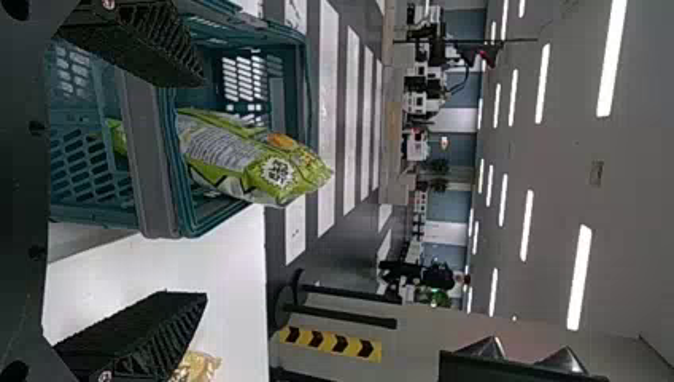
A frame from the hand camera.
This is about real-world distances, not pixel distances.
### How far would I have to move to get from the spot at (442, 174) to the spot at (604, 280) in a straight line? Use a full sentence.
The distance from the spot at (442, 174) to the spot at (604, 280) is 1051.7 cm.

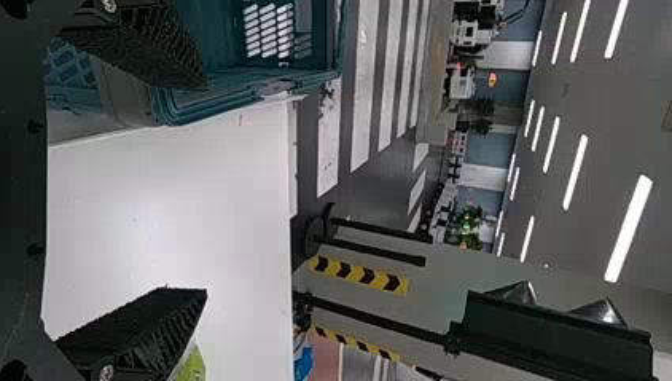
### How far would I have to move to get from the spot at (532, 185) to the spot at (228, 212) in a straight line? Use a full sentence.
The distance from the spot at (532, 185) to the spot at (228, 212) is 981.5 cm.

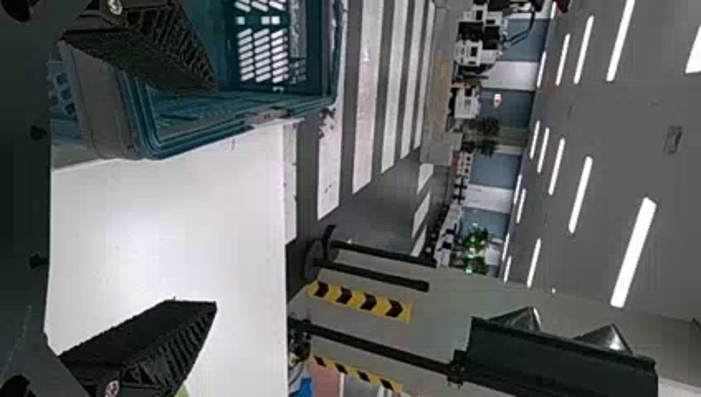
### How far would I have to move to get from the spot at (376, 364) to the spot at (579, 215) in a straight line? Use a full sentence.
The distance from the spot at (376, 364) to the spot at (579, 215) is 456.2 cm.

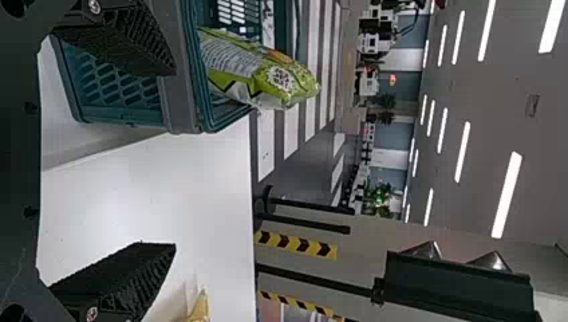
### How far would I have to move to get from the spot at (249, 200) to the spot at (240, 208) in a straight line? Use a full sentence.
The distance from the spot at (249, 200) to the spot at (240, 208) is 4.6 cm.

